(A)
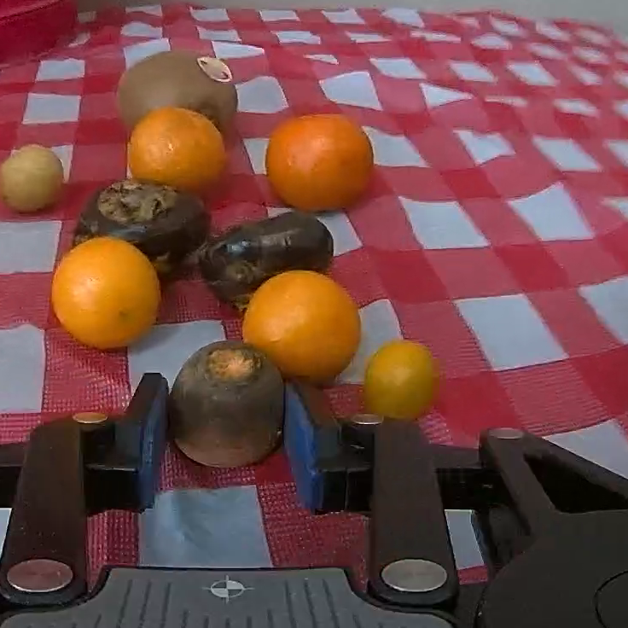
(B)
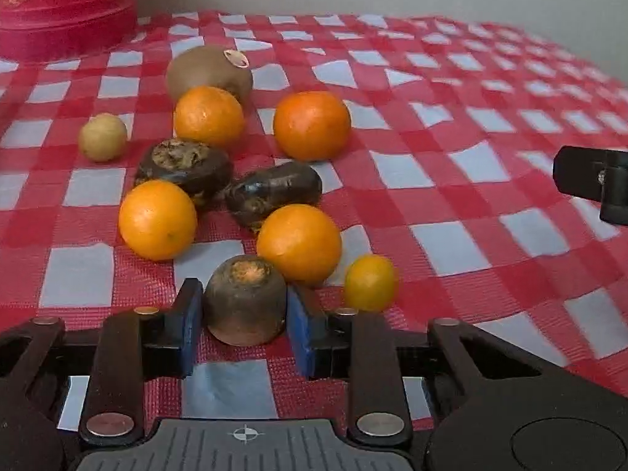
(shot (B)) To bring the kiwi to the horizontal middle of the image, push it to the right.
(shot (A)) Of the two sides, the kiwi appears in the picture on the left.
